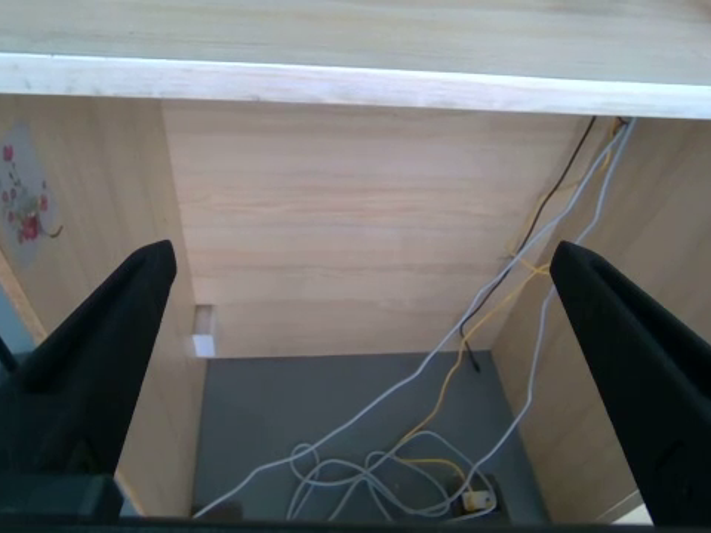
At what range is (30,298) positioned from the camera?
1.065 feet

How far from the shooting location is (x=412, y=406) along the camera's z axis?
1106 mm

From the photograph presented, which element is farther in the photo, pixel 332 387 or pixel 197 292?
pixel 332 387

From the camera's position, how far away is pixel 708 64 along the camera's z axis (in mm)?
287

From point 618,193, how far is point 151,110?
2.347ft

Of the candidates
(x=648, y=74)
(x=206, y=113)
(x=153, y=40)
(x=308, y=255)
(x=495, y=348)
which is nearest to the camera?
(x=153, y=40)

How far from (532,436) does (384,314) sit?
1.354ft

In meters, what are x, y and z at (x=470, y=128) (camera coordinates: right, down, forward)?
(0.177, -0.214, 0.773)

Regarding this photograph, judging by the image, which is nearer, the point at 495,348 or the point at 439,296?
the point at 439,296

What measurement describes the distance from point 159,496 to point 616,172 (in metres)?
0.873

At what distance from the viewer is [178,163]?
0.741 metres

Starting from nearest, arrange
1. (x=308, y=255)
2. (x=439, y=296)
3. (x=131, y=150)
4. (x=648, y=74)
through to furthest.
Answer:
(x=648, y=74) < (x=131, y=150) < (x=308, y=255) < (x=439, y=296)

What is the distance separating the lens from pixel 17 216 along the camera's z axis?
0.307m

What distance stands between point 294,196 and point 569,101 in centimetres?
59.8

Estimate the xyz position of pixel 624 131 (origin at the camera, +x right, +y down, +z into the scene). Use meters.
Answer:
(0.409, -0.206, 0.767)

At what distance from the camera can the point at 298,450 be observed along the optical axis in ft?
3.310

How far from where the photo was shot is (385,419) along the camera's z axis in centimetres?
107.9

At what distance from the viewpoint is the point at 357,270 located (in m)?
0.974

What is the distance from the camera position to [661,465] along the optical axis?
0.091 metres

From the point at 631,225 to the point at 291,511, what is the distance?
31.61 inches

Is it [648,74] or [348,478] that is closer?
[648,74]

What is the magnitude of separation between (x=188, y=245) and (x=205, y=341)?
231 mm

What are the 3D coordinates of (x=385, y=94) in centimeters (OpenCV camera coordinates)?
(1.5, -8.6, 24.7)
